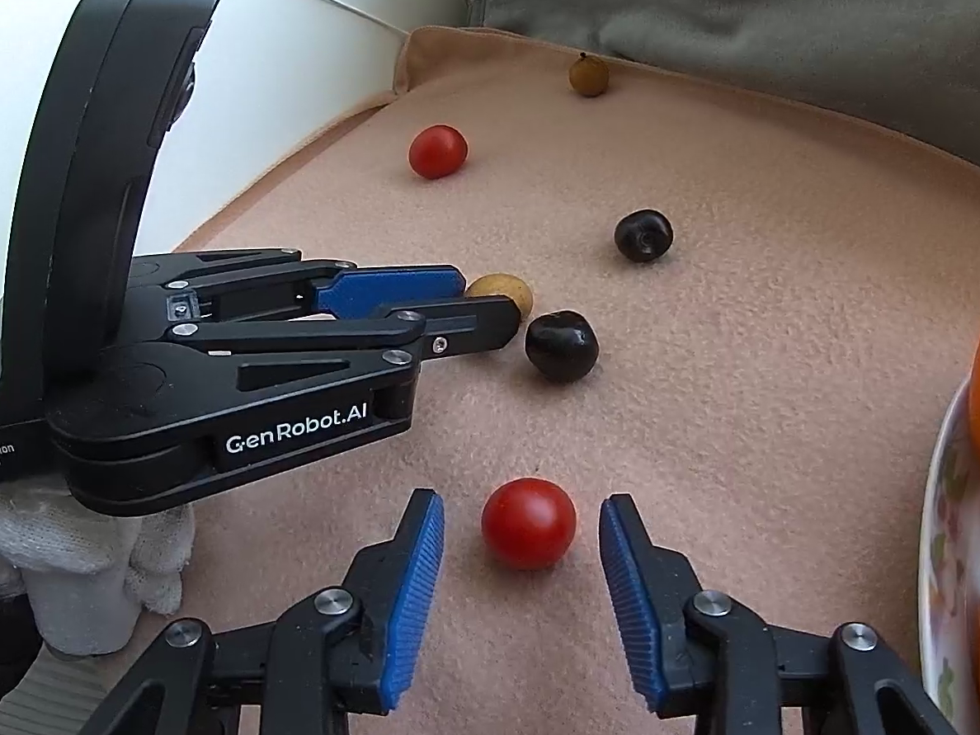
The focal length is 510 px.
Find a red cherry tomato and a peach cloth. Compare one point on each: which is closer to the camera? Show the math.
Red cherry tomato: pixel (528, 520), depth ≈ 12.5 cm
Peach cloth: pixel (770, 387), depth ≈ 15.4 cm
Comparison: 12.5 < 15.4
Answer: red cherry tomato
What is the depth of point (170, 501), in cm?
8.1
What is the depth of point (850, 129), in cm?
21.3
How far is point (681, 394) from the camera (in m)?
0.160
